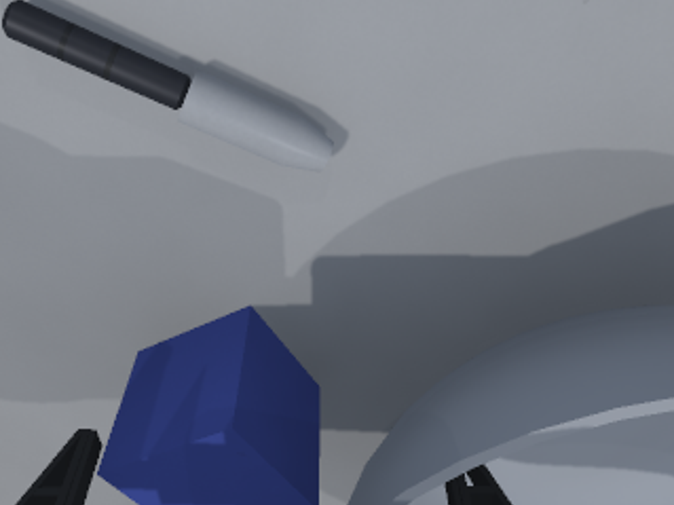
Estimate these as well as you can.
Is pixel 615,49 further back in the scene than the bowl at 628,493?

no

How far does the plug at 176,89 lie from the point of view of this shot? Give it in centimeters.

about 9.8 centimeters

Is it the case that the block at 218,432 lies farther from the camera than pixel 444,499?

no

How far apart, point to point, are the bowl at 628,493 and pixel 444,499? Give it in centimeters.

about 5.6 centimeters

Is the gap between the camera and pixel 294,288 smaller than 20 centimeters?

yes

